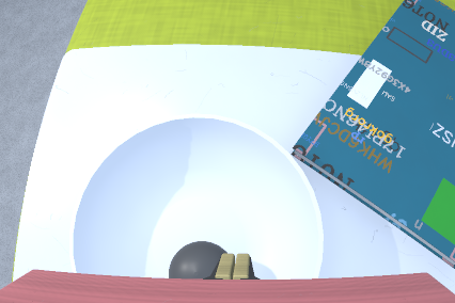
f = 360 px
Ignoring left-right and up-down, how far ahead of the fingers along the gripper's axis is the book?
109 mm

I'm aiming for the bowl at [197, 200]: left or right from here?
Left

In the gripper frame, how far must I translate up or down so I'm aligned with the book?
78 mm up

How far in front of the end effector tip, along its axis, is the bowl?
98 mm

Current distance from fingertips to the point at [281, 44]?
218 mm

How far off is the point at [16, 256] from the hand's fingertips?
211 mm

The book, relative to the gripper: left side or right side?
Right

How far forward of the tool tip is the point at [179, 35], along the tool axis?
161 mm

